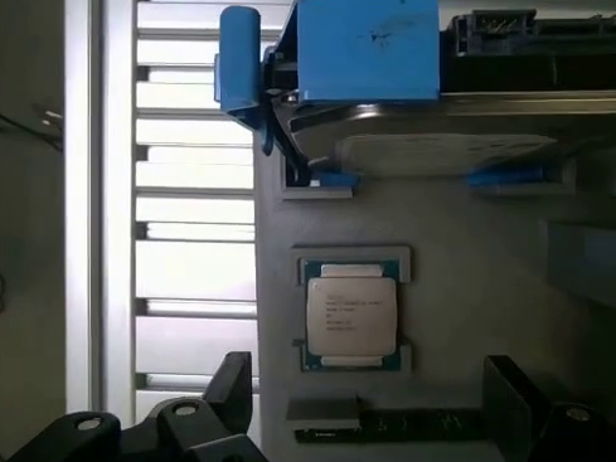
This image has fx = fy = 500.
I'm trying to figure out if the grey plastic holder @ (464, 253) or the upright silver hard drive @ (490, 129) is closer to the camera. Which?
Answer:
the upright silver hard drive
Tell me the distance from the viewpoint to point (491, 219). Use centimetres. Round it. Spell it out.
Answer:
twenty-four centimetres
Which object has the greater depth, point (250, 47) or the cpu @ (350, 315)?
Answer:
the cpu @ (350, 315)
Give an estimate of the distance between point (243, 371) and point (363, 387). Use centimetres. Round it. Spell it out.
Answer:
thirteen centimetres
Not the pixel distance, the real one: how far is the cpu @ (350, 315) from the grey plastic holder @ (464, 253) (centimetres)? Round it. Spell it out.
Answer:
six centimetres
How far away does point (243, 371) sit from the point where this was shot (centimetres)? Round it. Spell it out.
Answer:
fourteen centimetres
